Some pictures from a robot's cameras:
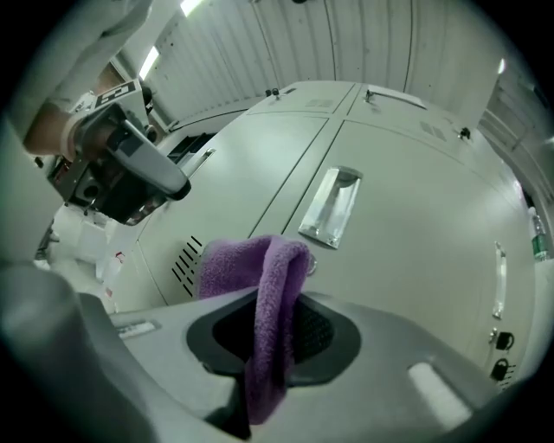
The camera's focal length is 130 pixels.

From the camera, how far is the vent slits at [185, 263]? 6.0 inches
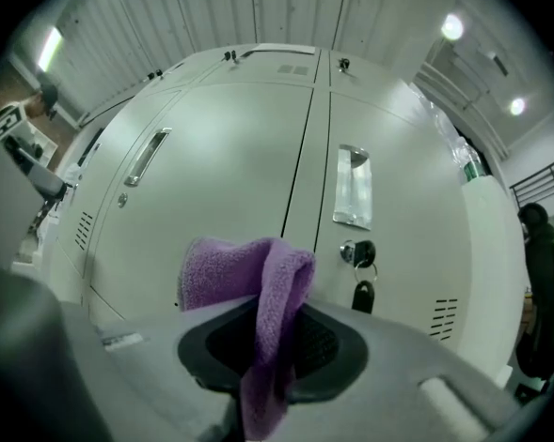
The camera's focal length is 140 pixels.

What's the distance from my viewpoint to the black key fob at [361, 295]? 3.5 inches
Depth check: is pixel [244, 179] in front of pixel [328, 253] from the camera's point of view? No
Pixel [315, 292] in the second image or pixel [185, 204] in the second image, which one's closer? Pixel [315, 292] in the second image
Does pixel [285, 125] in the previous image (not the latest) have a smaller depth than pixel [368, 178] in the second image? No
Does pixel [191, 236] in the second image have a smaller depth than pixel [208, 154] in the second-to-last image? Yes
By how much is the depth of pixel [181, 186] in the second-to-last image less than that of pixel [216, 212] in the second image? 1.3 inches
